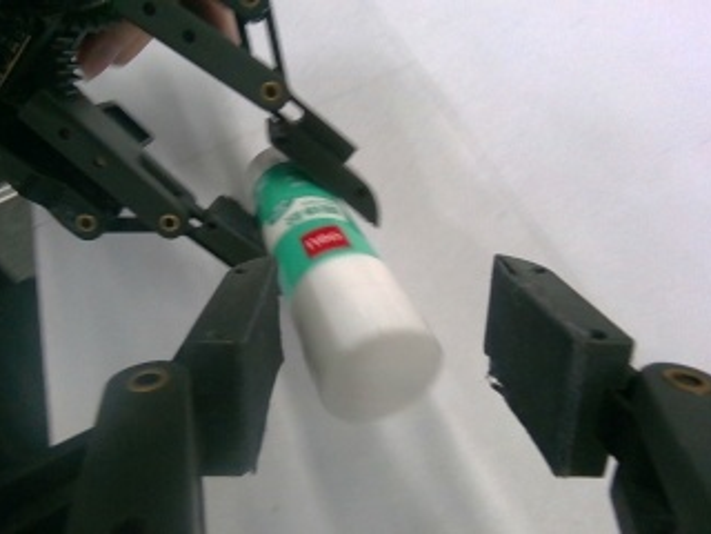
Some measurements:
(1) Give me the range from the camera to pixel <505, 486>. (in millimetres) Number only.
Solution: 151
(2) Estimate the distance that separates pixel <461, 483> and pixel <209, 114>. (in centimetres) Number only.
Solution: 19.9
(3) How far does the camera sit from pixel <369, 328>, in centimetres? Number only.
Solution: 9.7
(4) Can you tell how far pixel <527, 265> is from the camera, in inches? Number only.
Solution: 3.9
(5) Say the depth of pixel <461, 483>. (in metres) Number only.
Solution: 0.153
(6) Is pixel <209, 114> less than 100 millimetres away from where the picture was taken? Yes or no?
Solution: No
